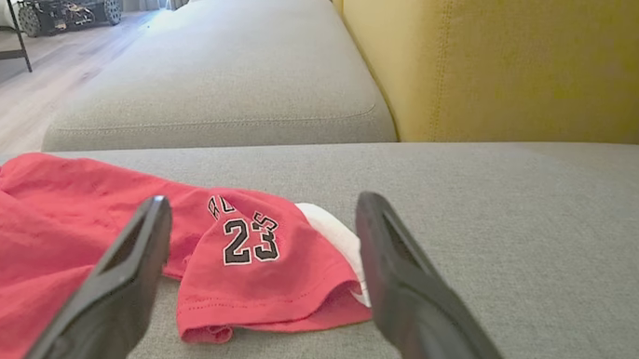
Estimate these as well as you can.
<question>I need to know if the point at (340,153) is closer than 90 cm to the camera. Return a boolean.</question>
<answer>true</answer>
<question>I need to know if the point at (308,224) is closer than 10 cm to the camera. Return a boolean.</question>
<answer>false</answer>
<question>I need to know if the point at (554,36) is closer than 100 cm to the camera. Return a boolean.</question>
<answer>true</answer>
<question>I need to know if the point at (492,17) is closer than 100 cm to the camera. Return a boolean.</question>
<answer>true</answer>
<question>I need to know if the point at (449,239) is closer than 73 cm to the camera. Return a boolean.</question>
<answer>true</answer>
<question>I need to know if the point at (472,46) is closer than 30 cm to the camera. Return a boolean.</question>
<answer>false</answer>
